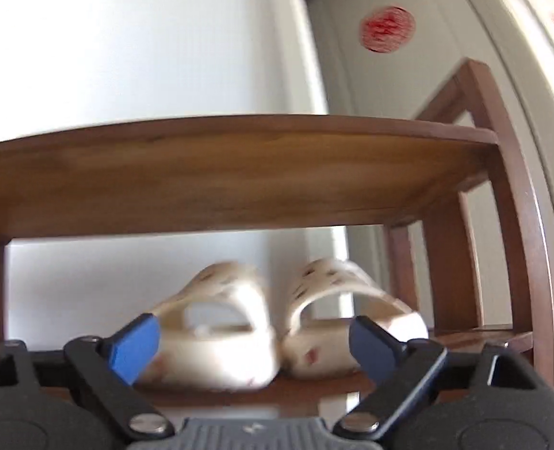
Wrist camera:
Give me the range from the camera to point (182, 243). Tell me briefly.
The distance between the lens and point (182, 243) is 0.609 m.
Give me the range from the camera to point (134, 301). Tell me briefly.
The distance between the lens and point (134, 301) is 0.565 m.
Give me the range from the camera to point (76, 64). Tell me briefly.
The distance between the lens and point (76, 64) is 0.661 m.
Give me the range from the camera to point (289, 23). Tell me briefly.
The distance between the lens and point (289, 23) is 0.773 m.
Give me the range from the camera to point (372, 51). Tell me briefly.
The distance between the lens and point (372, 51) is 1.329 m.
